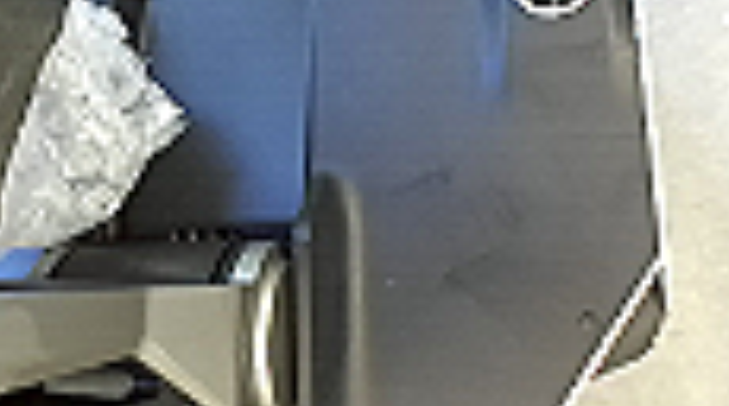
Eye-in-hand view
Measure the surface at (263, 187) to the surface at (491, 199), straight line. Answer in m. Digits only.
0.179
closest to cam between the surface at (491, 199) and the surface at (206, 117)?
surface at (491, 199)
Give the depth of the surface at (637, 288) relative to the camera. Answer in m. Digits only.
0.384
